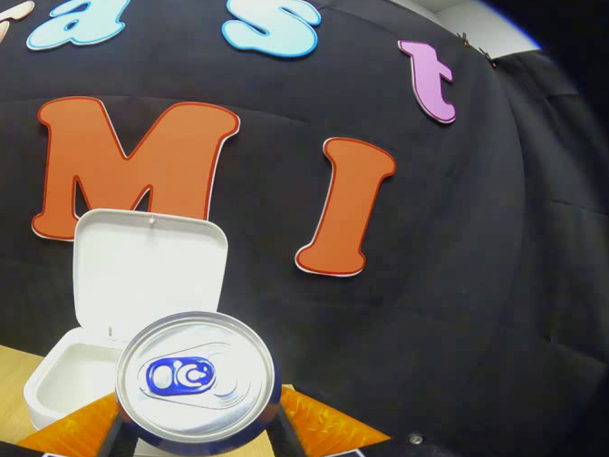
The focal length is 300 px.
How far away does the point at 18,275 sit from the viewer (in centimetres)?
36.0

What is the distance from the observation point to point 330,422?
0.096 meters

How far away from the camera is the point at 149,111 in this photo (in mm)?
389

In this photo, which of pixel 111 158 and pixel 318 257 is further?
pixel 318 257

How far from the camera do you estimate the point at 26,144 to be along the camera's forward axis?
1.033 ft

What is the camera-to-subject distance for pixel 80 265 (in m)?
0.272

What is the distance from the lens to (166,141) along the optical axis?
1.339ft

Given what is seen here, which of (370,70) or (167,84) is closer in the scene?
(167,84)

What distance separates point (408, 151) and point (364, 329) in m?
0.454

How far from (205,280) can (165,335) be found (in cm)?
24.4

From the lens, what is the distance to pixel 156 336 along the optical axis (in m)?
0.101

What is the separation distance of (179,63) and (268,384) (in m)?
0.521

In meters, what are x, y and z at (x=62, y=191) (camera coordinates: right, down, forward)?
(-0.394, -0.088, 0.362)

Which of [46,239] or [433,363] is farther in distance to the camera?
[433,363]

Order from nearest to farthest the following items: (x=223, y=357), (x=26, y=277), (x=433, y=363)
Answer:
1. (x=223, y=357)
2. (x=26, y=277)
3. (x=433, y=363)

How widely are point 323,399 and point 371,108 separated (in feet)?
2.564

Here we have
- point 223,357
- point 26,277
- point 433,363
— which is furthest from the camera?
point 433,363

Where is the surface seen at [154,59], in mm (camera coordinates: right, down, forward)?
(-214, -345, 374)

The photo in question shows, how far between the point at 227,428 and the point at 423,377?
67.8cm

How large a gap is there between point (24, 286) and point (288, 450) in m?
0.631

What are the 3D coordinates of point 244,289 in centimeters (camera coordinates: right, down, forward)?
(-11.2, 13.1, 52.9)

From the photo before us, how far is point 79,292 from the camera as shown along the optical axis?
0.276 m

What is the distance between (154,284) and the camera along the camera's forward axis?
314 millimetres
